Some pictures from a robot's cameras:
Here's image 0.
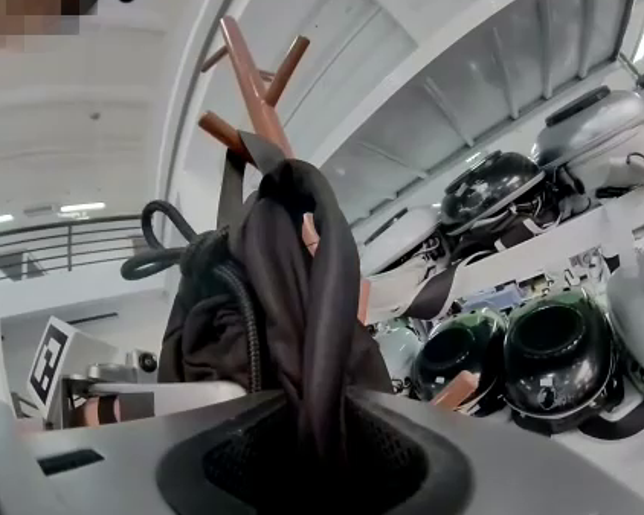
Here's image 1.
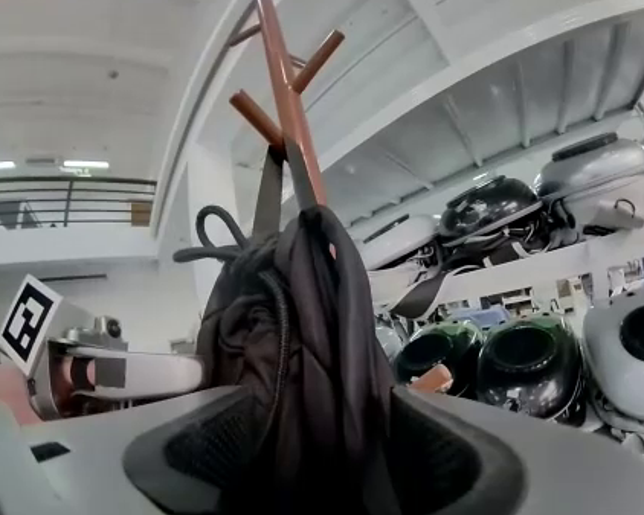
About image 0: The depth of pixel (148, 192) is 401.0 centimetres.
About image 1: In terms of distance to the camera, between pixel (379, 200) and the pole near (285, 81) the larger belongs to pixel (379, 200).
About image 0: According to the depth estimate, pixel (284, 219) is 12.1 centimetres from the camera.
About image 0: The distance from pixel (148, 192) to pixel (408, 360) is 530.7 centimetres.
